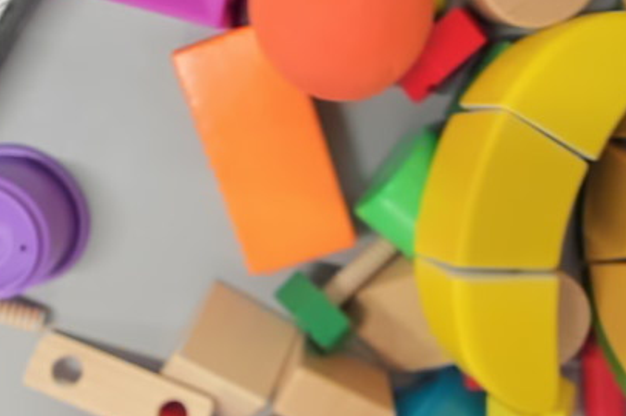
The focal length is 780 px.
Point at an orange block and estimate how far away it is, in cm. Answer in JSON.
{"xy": [258, 124], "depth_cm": 29.6}
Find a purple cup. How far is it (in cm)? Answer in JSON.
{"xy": [5, 224], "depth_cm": 29.4}
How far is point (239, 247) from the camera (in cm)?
33.4
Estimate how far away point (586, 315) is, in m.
0.294
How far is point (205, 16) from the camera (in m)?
0.255
